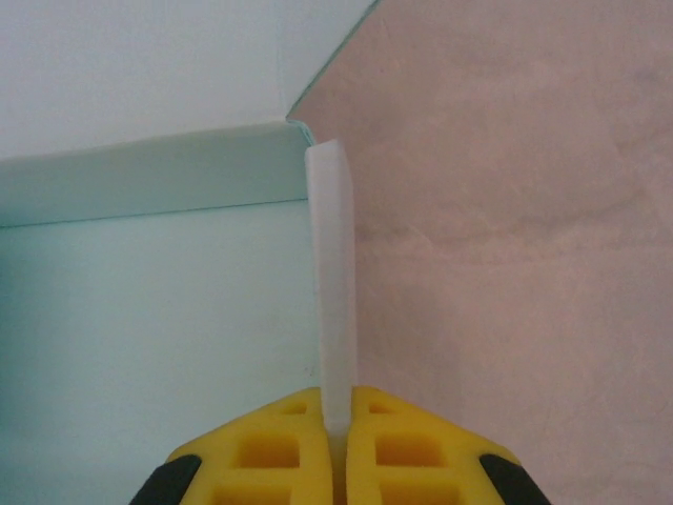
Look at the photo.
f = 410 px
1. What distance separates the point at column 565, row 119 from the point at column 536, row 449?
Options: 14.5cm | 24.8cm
14.5cm
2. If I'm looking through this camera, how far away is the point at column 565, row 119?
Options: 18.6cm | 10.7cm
18.6cm
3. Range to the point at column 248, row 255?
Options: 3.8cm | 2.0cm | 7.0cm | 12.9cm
12.9cm
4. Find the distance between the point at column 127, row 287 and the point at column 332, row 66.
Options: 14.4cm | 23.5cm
14.4cm
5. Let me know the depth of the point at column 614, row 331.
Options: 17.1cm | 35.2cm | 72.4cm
17.1cm
